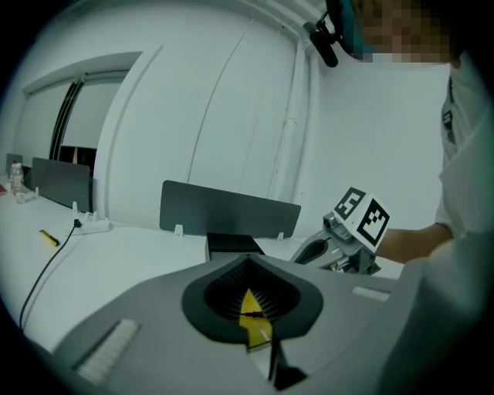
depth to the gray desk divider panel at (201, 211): 525 millimeters.
